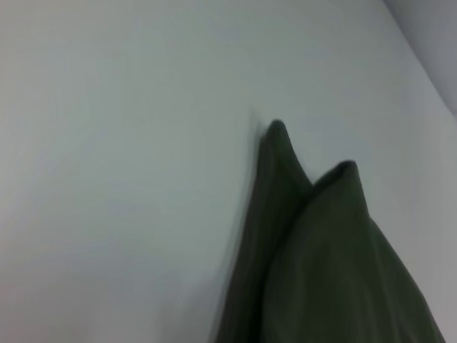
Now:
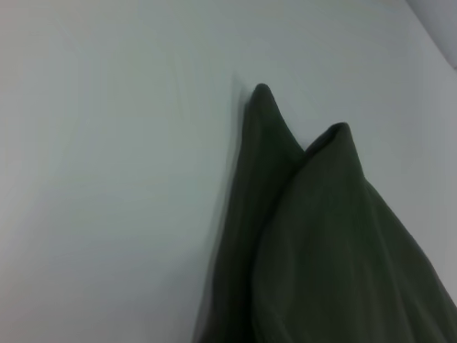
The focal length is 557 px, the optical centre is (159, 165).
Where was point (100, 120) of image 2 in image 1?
[134, 145]
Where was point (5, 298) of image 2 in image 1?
[50, 302]
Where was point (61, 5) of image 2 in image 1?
[104, 38]
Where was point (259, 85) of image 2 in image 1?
[275, 121]
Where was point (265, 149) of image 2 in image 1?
[278, 181]
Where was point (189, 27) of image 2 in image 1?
[213, 62]
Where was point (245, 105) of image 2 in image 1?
[261, 138]
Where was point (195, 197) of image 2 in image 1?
[213, 222]
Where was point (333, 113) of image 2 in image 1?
[339, 150]
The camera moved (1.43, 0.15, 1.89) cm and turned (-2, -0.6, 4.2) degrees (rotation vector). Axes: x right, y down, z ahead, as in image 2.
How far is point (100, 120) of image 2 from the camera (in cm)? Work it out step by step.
Match in image 1: (134, 145)
Lens distortion: small
Without the rotation = (134, 145) rotated by (2, 0.6, -4.2) degrees = (138, 127)
Shift in x = 138 − 100 = 38 px
Pixels from centre = 138 − 159 = -21 px
Depth = (focal length × move right − pixels from centre × move ahead) / shift = (557 × 1.43 − (-21) × 1.89) / 38 = (796.51 − (-39.69)) / 38 = 836.2 / 38 = 22.0 cm
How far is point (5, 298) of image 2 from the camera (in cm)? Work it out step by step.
Match in image 1: (50, 302)
Lens distortion: small
Without the rotation = (50, 302) rotated by (2, 0.6, -4.2) degrees = (66, 289)
Shift in x = 66 − 5 = 61 px
Pixels from centre = 66 − 159 = -93 px
Depth = (focal length × move right − pixels from centre × move ahead) / shift = (557 × 1.43 − (-93) × 1.89) / 61 = (796.51 − (-175.77)) / 61 = 972.28 / 61 = 15.9 cm
